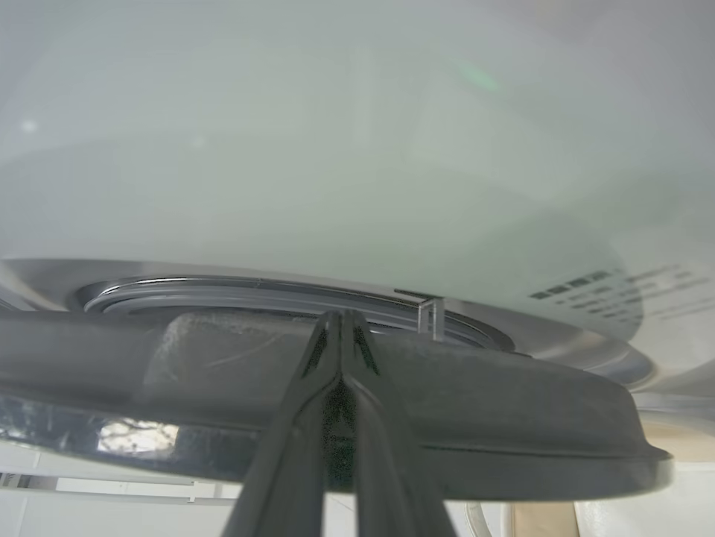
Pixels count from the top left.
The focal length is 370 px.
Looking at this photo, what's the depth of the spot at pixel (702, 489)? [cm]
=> 37.1
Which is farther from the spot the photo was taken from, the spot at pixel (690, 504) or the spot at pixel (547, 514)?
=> spot at pixel (547, 514)
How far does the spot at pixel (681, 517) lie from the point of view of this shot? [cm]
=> 37.6
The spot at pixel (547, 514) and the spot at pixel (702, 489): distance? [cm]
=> 15.9
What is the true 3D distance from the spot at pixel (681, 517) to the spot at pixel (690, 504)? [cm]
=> 1.6
